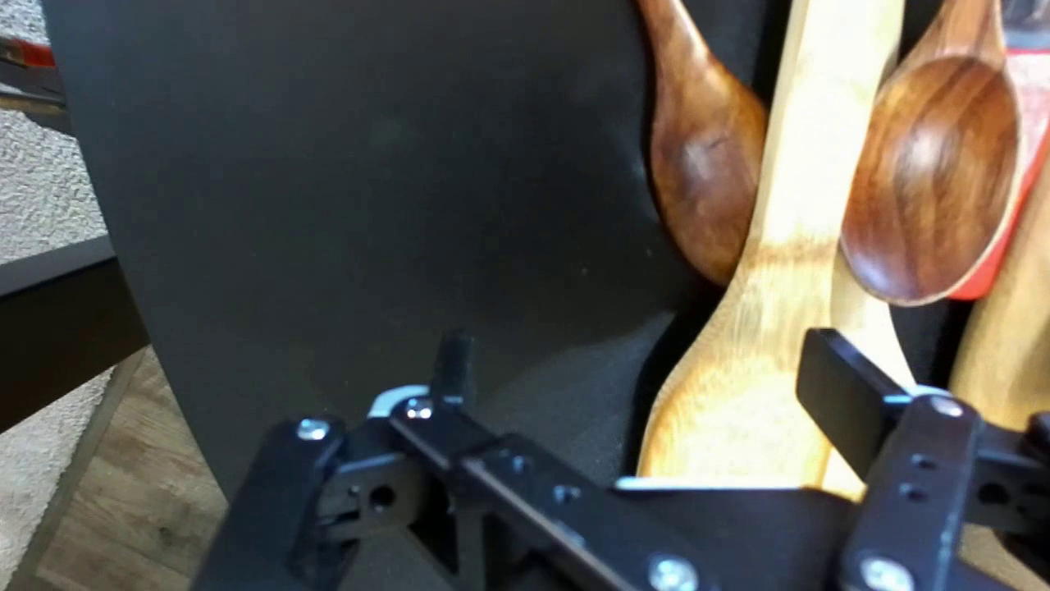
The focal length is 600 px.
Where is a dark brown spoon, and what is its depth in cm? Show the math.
Position in the image: (709, 164)
Opposite edges: (649, 146), (764, 137)
Span in the image = √((764 - 649)² + (146 - 137)²) = 115 px
True span ≈ 3.1 cm
Depth = focal length · true span / span in the image = 600 · 3.1 / 115 = 16.2 cm
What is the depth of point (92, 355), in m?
0.408
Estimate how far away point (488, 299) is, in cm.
19.1
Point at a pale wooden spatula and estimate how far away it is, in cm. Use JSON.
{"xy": [762, 369], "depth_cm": 17.6}
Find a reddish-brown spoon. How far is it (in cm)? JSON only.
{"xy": [936, 181], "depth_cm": 15.4}
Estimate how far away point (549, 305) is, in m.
0.191
